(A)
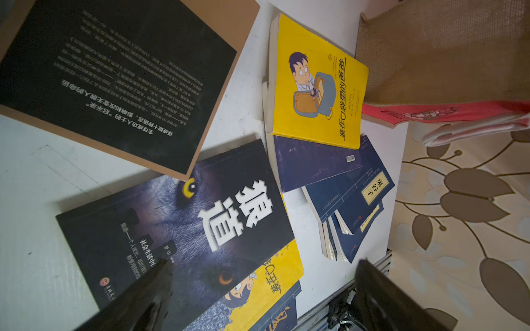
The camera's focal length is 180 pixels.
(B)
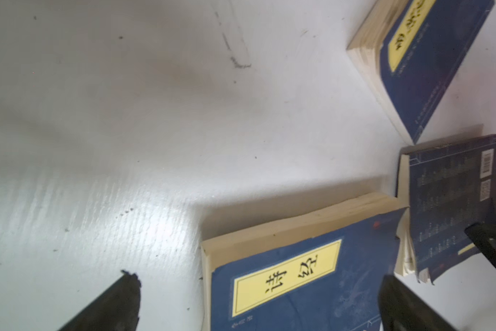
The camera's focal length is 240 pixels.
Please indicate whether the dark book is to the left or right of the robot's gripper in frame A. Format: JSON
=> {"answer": "left"}
